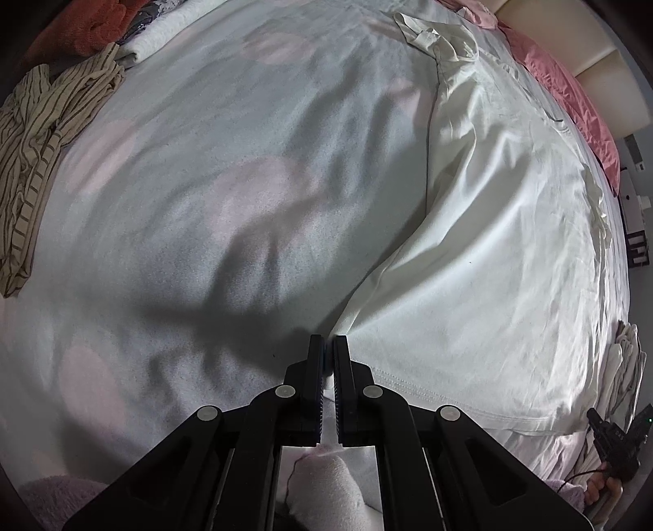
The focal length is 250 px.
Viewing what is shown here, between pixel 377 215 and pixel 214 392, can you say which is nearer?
pixel 214 392

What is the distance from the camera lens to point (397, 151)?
6.69 inches

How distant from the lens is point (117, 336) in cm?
11.0

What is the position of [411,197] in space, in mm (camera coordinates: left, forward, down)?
(-61, 166, -57)

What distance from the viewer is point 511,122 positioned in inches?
9.31

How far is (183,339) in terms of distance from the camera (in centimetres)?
12.1

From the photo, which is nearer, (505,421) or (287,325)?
(287,325)

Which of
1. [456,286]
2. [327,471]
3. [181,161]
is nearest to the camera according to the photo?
[327,471]

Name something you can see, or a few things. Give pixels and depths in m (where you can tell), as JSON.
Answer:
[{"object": "padded headboard", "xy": [571, 36]}, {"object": "orange towel", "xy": [89, 24]}, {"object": "pink pillow", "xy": [571, 94]}, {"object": "white T-shirt", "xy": [489, 228], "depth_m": 0.182}, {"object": "striped garment", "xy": [36, 163]}, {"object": "folded white knit", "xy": [150, 39]}]

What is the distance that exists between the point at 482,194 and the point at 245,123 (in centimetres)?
20.5

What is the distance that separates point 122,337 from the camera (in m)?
0.111

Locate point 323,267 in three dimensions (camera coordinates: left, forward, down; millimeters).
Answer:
(2, 145, -5)

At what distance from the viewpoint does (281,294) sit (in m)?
0.138

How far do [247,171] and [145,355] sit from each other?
0.128 meters

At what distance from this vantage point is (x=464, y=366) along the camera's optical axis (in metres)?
0.158

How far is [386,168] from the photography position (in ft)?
0.542

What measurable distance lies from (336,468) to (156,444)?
11.4cm

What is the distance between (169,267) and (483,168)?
10.76 inches
